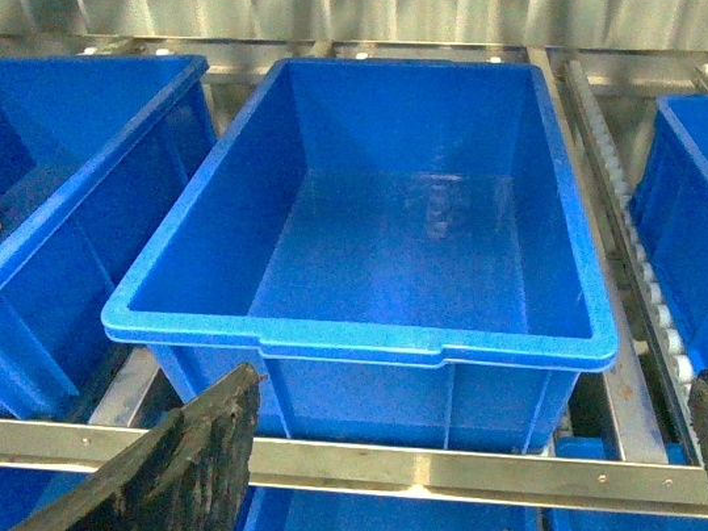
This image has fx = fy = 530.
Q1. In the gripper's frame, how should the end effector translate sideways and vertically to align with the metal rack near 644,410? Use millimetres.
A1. Right by 191 millimeters, down by 277 millimeters.

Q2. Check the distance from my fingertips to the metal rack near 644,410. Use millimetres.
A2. 426 millimeters.

